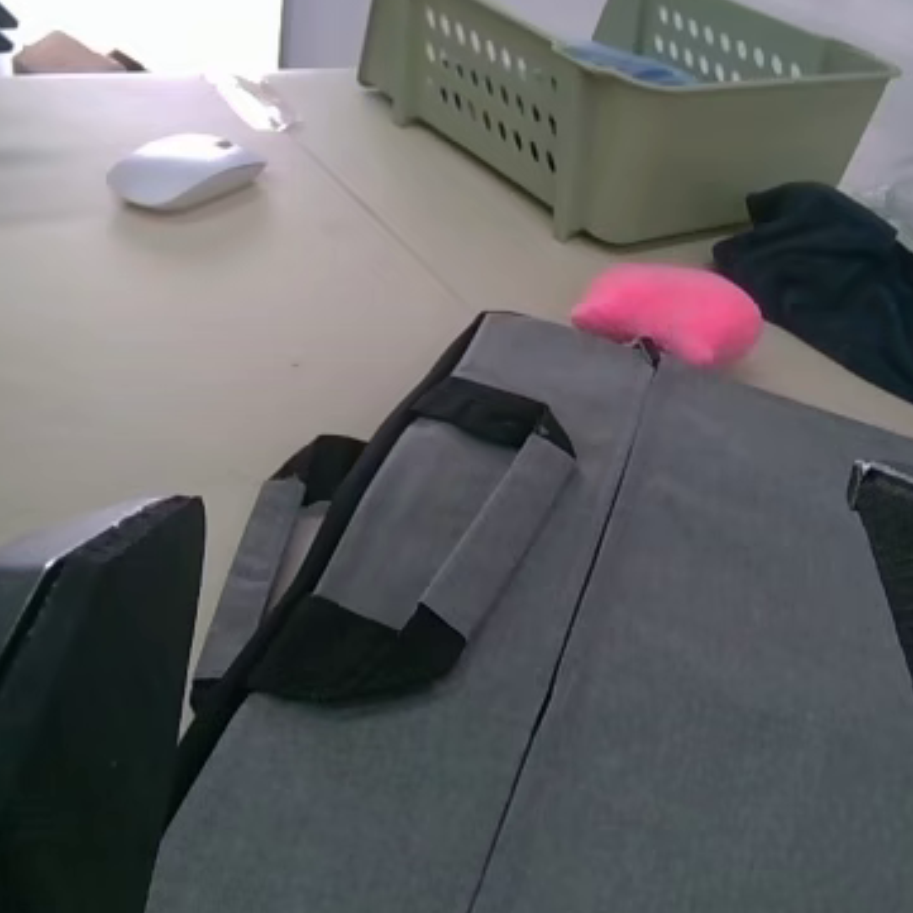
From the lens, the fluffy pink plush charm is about 516 mm away.
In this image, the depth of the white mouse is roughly 613 mm.
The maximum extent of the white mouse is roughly 86 mm.
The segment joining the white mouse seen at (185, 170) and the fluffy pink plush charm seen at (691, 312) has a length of 316 mm.
